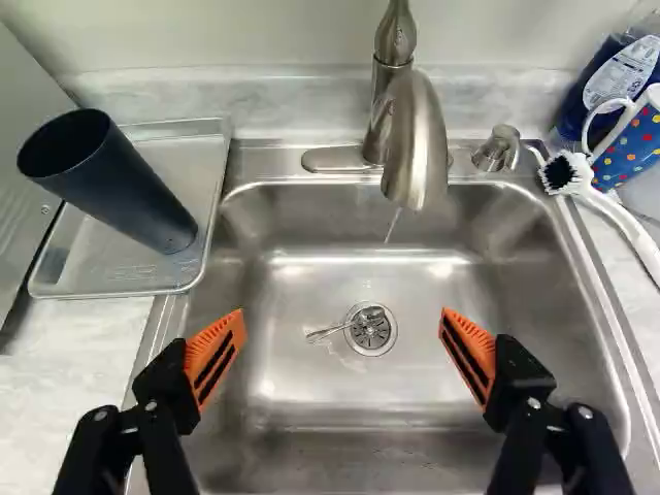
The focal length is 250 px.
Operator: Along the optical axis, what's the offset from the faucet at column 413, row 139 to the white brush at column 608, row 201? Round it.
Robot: About 19 cm.
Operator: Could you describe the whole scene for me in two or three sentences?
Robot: A metal sink with a brushed-metal faucet sits in a pale countertop, and a small metal utensil lies over its drain. To the left, a dark cup leans over on a metal tray, while a white brush, a blue mug with colourful dots and a bottle of blue liquid are on the right. Two orange and black gripper fingers reach in from the bottom.
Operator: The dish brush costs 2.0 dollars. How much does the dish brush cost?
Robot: 2.0 dollars
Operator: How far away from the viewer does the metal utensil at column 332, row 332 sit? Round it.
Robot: About 52 cm.
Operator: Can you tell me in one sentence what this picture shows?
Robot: A stainless-steel kitchen sink with a small metal utensil lying at its drain, seen from above between two orange-tipped gripper fingers.
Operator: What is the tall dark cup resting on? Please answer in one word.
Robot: Tray
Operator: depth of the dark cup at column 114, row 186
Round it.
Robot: About 23 cm.
